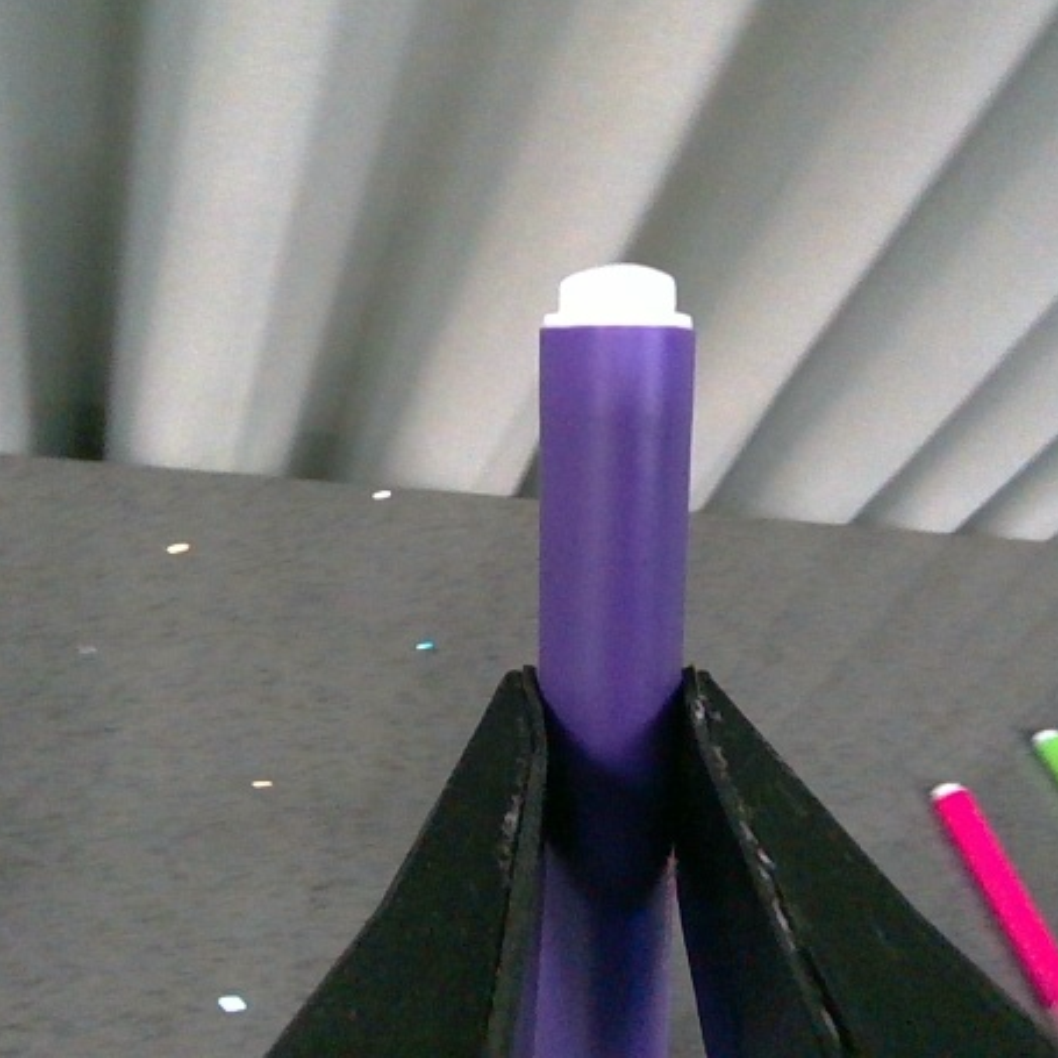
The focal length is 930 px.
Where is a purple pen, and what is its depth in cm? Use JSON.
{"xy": [615, 347], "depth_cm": 8.4}
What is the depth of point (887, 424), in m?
0.537
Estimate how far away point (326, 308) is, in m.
0.403
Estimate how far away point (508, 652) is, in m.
0.417
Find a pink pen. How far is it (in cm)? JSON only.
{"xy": [1049, 970], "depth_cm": 38.9}
